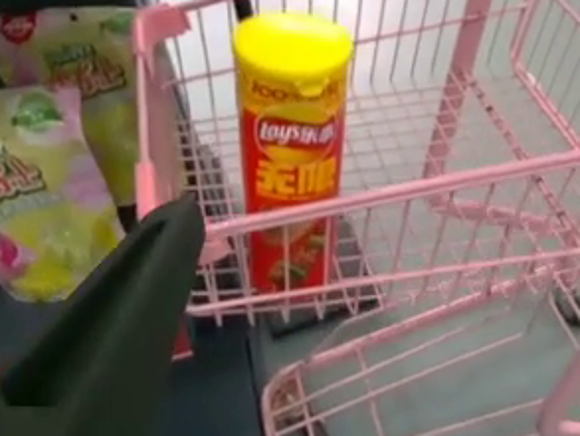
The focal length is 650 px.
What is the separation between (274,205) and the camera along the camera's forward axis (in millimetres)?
446

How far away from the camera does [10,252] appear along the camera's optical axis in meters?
0.657

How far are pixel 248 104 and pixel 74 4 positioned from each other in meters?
0.415

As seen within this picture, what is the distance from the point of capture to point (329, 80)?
38.0cm

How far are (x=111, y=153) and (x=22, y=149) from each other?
13.6cm

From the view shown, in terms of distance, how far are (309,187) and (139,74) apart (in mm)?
206

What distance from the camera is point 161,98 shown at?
24.45 inches

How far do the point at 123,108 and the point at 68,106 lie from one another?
13.4 cm

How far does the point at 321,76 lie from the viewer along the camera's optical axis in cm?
37.6

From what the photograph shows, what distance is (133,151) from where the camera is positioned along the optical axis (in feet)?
2.408

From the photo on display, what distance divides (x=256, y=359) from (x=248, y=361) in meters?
0.024

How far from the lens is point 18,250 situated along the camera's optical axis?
2.151ft

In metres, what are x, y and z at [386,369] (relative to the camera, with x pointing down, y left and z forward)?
(0.268, -0.172, 1.138)

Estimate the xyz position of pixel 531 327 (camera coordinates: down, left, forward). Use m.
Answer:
(0.202, -0.443, 1.145)

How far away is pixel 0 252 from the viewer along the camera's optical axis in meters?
0.658

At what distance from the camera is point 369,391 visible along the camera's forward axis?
3.657 ft

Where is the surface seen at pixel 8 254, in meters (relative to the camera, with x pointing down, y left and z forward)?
(0.035, 0.255, 0.659)
